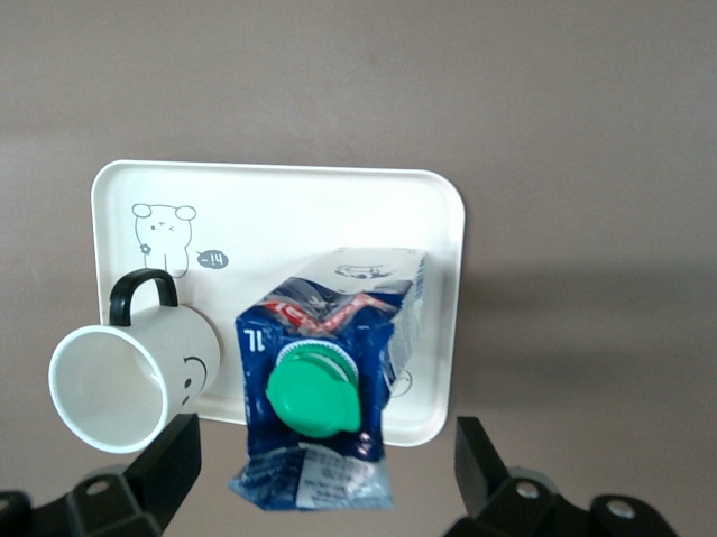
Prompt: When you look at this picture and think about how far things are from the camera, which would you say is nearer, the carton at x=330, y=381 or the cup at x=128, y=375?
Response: carton

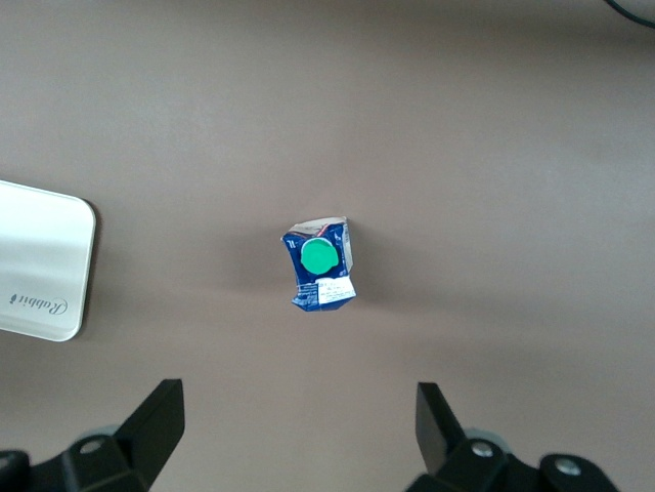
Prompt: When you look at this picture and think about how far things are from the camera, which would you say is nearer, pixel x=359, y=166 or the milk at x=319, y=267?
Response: milk at x=319, y=267

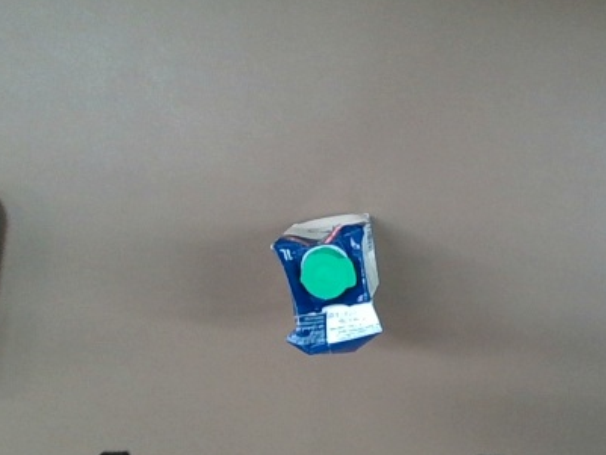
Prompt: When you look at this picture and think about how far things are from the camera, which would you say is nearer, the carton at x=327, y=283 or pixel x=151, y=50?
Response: carton at x=327, y=283

